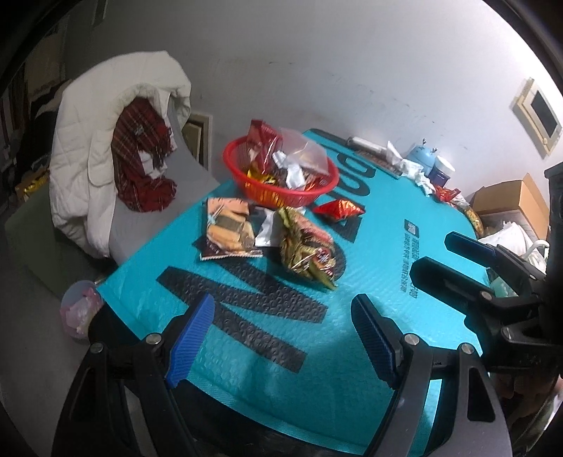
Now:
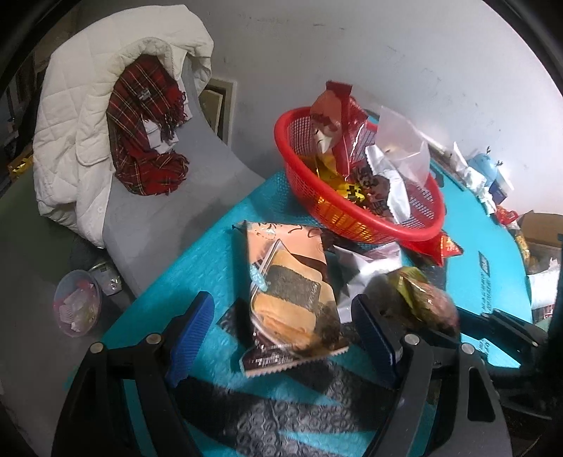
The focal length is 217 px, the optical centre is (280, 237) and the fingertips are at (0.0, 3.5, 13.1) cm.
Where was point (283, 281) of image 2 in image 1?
[224, 221]
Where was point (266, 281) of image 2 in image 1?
[215, 220]
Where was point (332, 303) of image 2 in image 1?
[250, 231]
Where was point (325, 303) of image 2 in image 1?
[246, 231]
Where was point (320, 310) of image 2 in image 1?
[243, 233]
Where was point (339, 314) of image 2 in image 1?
[258, 241]
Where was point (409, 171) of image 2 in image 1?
[303, 161]
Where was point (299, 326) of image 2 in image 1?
[230, 238]
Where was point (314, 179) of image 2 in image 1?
[239, 173]
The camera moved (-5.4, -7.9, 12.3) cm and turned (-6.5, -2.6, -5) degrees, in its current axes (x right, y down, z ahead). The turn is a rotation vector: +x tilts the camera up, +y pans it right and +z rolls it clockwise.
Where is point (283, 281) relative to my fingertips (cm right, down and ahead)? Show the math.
Match in image 1: (224, 221)
Lens distortion: small
Corrected for the turn = (224, 221) rotated by (6.5, 2.6, 5) degrees = (236, 192)
Parallax in y = 192 - 281 = -89 px
Pixels from centre = 192 - 237 = -45 px
Depth = (focal length × move down - pixels from centre × move ahead) / parallax = (217 × (-7.9) - (-45) × 12.3) / (-89) = (-1714.3 - (-553.5)) / (-89) = -1160.8 / (-89) = 13.0 cm
Right of the camera = (x - centre x) × depth / focal length = (283 - 280) × 13.0 / 217 = 0.2 cm
Down from the camera = (y - centre y) × depth / focal length = (281 - 237) × 13.0 / 217 = 2.6 cm
Offset = (right, down, depth) - fingertips = (0.2, 2.6, 13.0) - (0.0, 3.5, 13.1) = (0.2, -0.9, -0.1) cm
Would closing now pinch that exact spot? yes
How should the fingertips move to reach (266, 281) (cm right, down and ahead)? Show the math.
Match in image 1: (215, 220)
Lens distortion: small
Corrected for the turn = (215, 220) rotated by (6.5, 2.6, 5) degrees = (227, 190)
Parallax in y = 190 - 281 = -91 px
Pixels from centre = 190 - 237 = -47 px
Depth = (focal length × move down - pixels from centre × move ahead) / parallax = (217 × (-7.9) - (-47) × 12.3) / (-91) = (-1714.3 - (-578.1)) / (-91) = -1136.2 / (-91) = 12.5 cm
Right of the camera = (x - centre x) × depth / focal length = (266 - 280) × 12.5 / 217 = -0.8 cm
Down from the camera = (y - centre y) × depth / focal length = (281 - 237) × 12.5 / 217 = 2.5 cm
Offset = (right, down, depth) - fingertips = (-0.8, 2.5, 12.5) - (0.0, 3.5, 13.1) = (-0.8, -1.0, -0.6) cm
Would closing now pinch that exact spot? maybe
